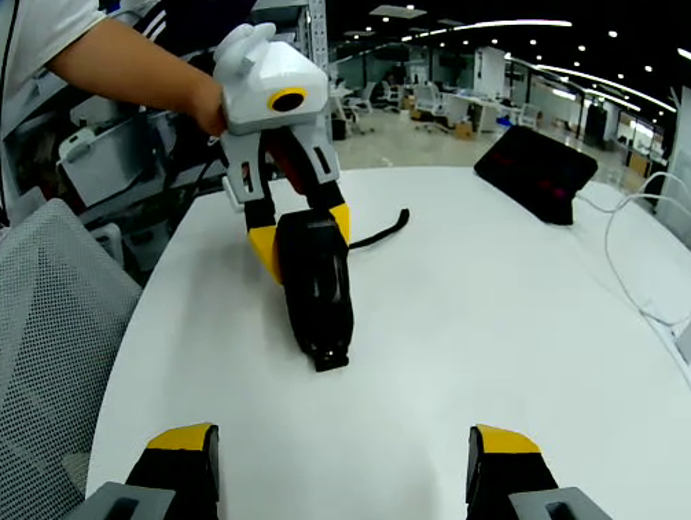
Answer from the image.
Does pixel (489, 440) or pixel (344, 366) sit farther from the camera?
pixel (344, 366)
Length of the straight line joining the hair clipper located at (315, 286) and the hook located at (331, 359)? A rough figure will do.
about 54 mm
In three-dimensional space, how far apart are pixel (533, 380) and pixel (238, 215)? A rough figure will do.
about 414 mm
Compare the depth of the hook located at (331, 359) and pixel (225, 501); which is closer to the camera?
pixel (225, 501)
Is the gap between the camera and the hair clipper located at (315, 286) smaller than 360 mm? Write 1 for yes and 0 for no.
1
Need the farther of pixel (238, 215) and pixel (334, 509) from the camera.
pixel (238, 215)
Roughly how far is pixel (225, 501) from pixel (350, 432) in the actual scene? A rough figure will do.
about 92 mm
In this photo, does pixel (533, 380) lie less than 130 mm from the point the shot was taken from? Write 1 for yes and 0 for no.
0
